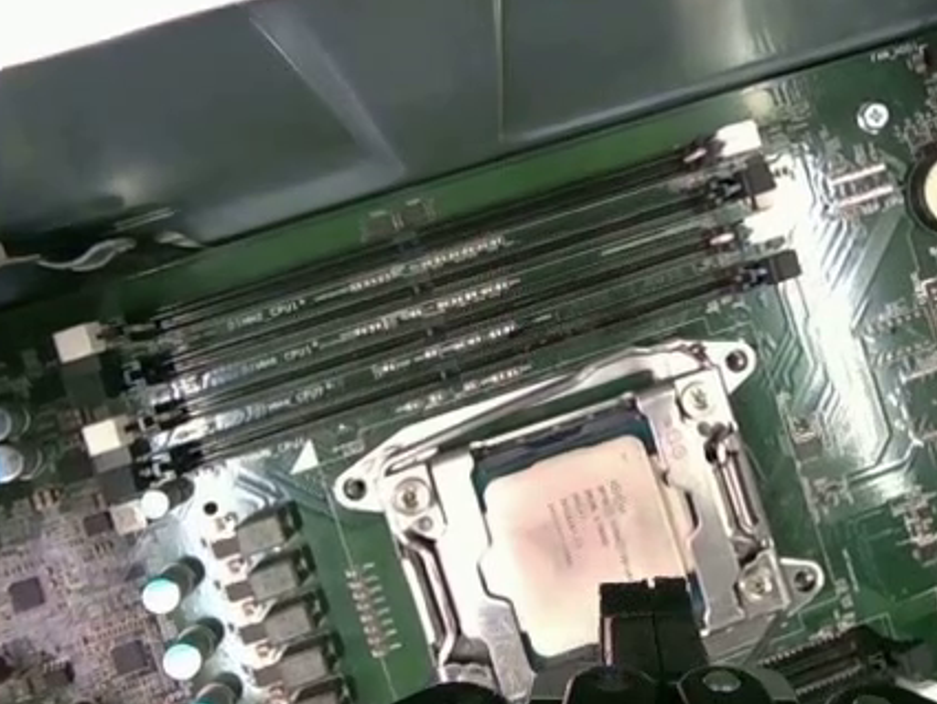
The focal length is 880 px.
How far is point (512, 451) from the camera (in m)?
0.201
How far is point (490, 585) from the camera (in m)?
0.198
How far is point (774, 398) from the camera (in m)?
0.213
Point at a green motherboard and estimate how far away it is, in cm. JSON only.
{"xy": [933, 413], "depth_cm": 21.7}
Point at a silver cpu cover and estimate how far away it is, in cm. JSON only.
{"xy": [561, 486], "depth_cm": 19.8}
